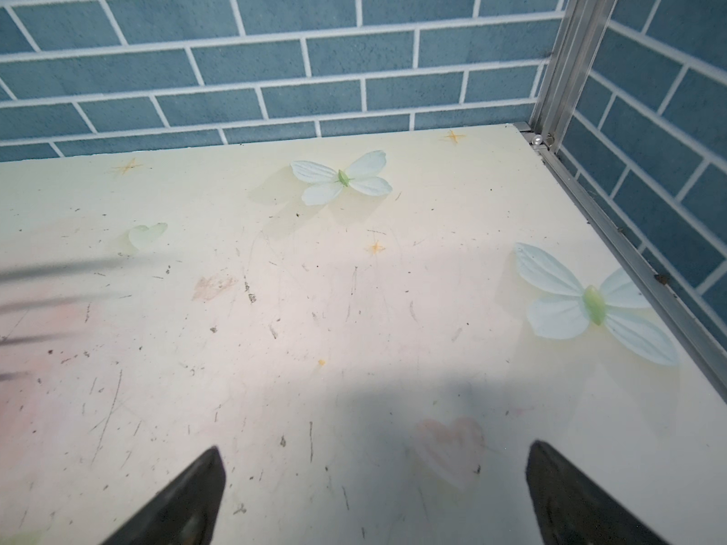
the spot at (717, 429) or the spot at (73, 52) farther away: The spot at (73, 52)
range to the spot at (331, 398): 17.7 cm
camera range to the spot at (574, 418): 16.2 cm
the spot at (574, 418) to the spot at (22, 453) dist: 30.3 cm
